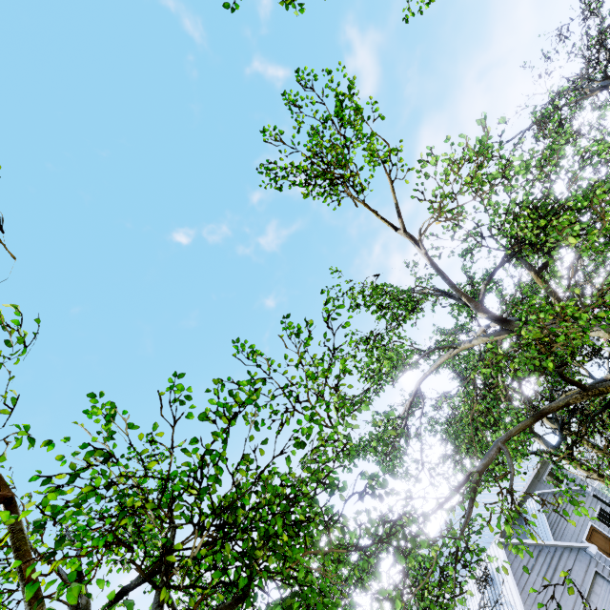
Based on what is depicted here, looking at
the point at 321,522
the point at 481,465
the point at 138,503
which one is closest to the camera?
the point at 138,503

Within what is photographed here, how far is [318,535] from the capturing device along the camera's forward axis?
6590 mm

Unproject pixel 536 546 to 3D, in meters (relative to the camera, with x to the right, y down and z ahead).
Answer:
(12.23, 12.79, 16.14)

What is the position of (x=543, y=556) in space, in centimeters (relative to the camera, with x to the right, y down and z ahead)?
(1237, 1301, 1580)

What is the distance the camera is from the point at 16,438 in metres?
2.92

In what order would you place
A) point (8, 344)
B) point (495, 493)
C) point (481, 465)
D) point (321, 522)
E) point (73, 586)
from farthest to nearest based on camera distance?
point (495, 493)
point (481, 465)
point (321, 522)
point (8, 344)
point (73, 586)

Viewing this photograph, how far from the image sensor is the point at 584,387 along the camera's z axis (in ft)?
25.0

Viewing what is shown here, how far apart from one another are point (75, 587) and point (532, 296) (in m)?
8.66

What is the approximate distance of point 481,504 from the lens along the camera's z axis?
27.1 m

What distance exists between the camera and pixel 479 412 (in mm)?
10938

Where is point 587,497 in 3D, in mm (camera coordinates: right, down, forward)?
(20949, 14237, 22609)

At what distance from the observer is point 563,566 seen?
50.6ft

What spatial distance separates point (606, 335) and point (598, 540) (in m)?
22.9

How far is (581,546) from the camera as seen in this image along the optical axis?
1590cm

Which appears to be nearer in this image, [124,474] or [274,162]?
[124,474]

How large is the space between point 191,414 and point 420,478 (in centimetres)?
1002

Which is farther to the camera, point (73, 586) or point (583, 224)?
point (583, 224)

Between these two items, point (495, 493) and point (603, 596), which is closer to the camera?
point (603, 596)

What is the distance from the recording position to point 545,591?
48.1 ft

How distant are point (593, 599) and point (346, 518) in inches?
765

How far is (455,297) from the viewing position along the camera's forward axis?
413 inches

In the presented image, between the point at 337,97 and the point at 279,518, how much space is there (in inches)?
381

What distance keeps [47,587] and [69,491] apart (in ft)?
8.64
